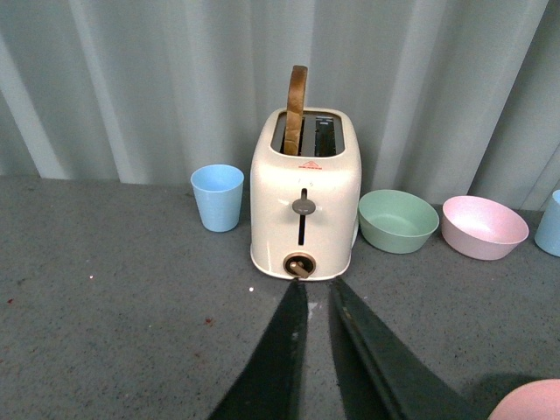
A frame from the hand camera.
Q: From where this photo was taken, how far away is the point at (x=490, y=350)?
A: 381 mm
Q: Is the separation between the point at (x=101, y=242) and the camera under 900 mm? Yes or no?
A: yes
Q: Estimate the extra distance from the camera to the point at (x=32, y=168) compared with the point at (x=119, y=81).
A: 139 mm
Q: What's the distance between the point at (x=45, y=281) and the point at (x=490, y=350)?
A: 541 mm
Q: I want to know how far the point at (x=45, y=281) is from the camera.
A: 444 mm
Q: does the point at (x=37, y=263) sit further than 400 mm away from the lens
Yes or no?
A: yes
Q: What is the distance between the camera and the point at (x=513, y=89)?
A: 525 mm
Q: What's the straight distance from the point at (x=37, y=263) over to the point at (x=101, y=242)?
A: 82 mm
